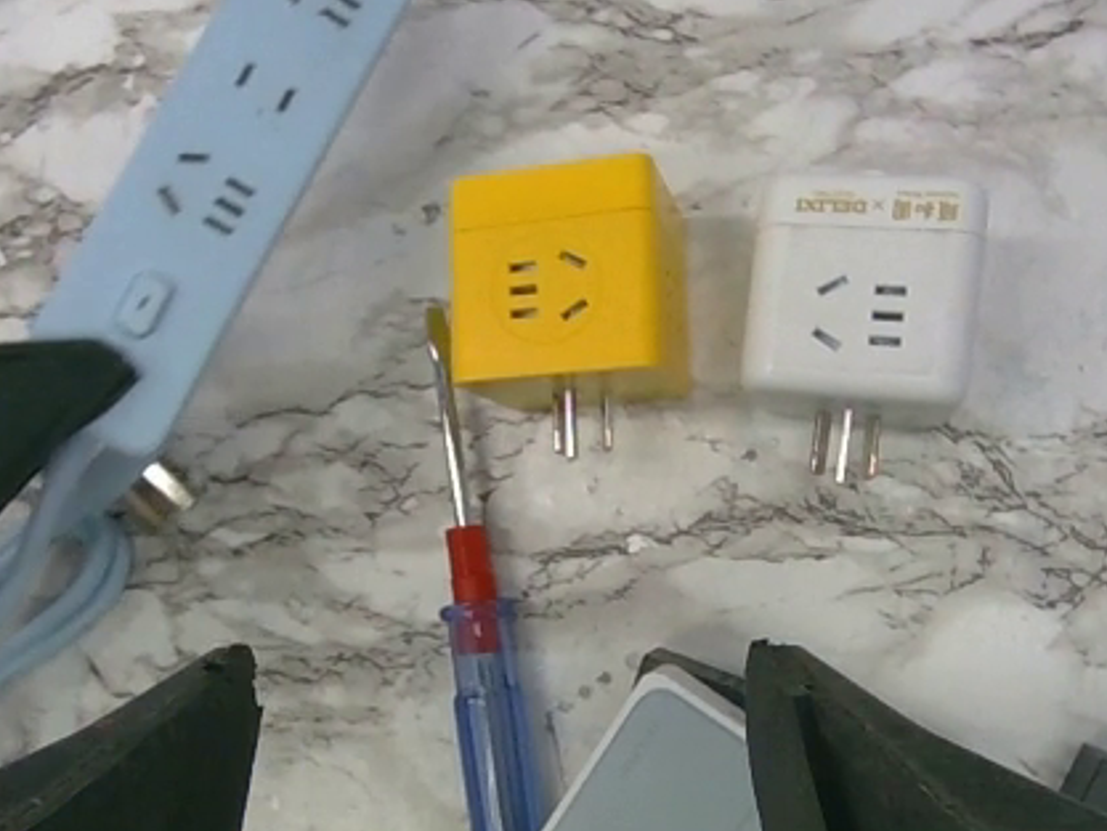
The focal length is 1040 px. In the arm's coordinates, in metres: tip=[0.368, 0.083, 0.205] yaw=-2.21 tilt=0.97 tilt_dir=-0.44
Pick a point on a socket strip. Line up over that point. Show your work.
Socket strip: pixel (163, 266)
Going straight down, the gripper lands at: (704, 632)
Offset right in the image ~ -0.132 m
Offset up in the image ~ 0.104 m
Image right, in the arm's axes = (cos(yaw), sin(yaw)) = (cos(-2.21), sin(-2.21)) = (-0.597, -0.803)
Image up, in the arm's axes = (-sin(yaw), cos(yaw)) = (0.803, -0.597)
Move = offset right * image right + offset up * image up = -0.132 * (-0.597, -0.803) + 0.104 * (0.803, -0.597) = (0.162, 0.044) m
Target = tip + move = (0.368, 0.083) + (0.162, 0.044) = (0.530, 0.127) m
Length of the move = sqrt(0.162**2 + 0.044**2) = 0.168 m
Lined up already (within 0.02 m)? 0.168 >= 0.02, so no
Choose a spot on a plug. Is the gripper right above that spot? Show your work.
Plug: pixel (866, 272)
Going straight down, the gripper lands at: (704, 632)
Offset right in the image ~ 0.053 m
Offset up in the image ~ 0.091 m
Image right, in the arm's axes = (cos(yaw), sin(yaw)) = (cos(-2.21), sin(-2.21)) = (-0.597, -0.803)
Image up, in the arm's axes = (-sin(yaw), cos(yaw)) = (0.803, -0.597)
Move = offset right * image right + offset up * image up = 0.053 * (-0.597, -0.803) + 0.091 * (0.803, -0.597) = (0.041, -0.097) m
Target = tip + move = (0.368, 0.083) + (0.041, -0.097) = (0.409, -0.014) m
Length of the move = sqrt(0.041**2 + (-0.097)**2) = 0.105 m
Lined up (within 0.02 m)? 0.105 >= 0.02, so no
